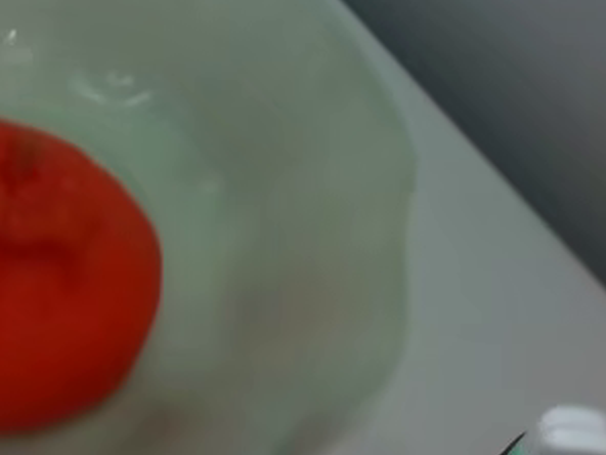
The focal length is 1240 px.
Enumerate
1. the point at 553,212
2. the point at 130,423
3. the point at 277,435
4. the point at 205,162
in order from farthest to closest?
the point at 553,212 → the point at 205,162 → the point at 130,423 → the point at 277,435

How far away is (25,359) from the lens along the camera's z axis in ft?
1.016

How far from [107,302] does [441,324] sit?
12.7 cm

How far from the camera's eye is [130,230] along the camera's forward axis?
12.74 inches

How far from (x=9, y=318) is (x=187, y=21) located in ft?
0.431

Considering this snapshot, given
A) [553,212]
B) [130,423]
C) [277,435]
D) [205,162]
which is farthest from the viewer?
[553,212]

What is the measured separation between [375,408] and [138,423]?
75mm

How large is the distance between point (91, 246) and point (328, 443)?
0.324 feet

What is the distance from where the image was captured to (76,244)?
12.01 inches

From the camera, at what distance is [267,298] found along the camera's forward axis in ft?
1.185

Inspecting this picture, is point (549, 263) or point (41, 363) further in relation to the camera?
point (549, 263)

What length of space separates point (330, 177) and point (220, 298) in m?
0.050

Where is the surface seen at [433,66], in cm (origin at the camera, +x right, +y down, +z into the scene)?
(5.1, -6.3, 48.4)

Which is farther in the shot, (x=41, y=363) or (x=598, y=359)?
(x=598, y=359)

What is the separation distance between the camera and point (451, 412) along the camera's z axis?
1.261 ft

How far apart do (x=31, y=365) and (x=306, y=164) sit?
105mm

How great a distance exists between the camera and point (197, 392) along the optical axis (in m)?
0.343

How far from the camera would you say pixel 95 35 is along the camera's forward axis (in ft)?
1.309

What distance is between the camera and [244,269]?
14.69 inches

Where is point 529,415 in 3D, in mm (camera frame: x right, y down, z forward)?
(71, 58, 392)

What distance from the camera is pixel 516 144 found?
18.64 inches

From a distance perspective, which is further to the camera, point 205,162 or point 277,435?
point 205,162

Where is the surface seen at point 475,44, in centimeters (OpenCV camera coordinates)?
(6.5, -6.9, 46.4)
